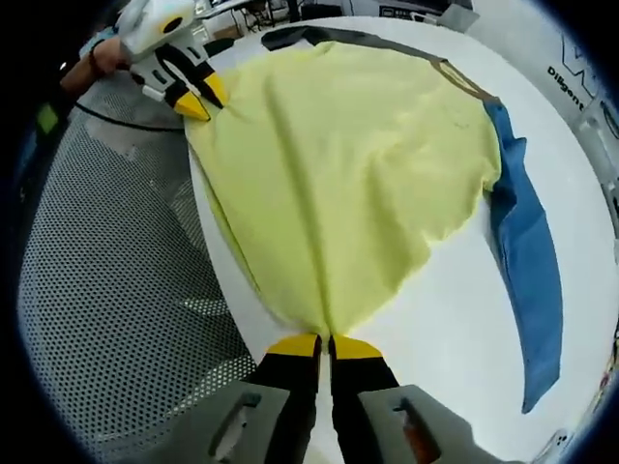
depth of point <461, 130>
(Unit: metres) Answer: 0.159 meters
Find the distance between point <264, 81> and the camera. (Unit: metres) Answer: 0.195 meters
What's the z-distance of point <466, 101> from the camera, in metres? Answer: 0.175 meters
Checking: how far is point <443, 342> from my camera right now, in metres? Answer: 0.115 meters
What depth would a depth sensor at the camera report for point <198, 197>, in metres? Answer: 0.153 meters
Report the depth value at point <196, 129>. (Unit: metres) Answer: 0.177 meters
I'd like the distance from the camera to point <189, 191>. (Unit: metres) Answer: 0.157 meters
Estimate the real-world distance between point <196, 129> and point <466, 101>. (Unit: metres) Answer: 0.347 meters
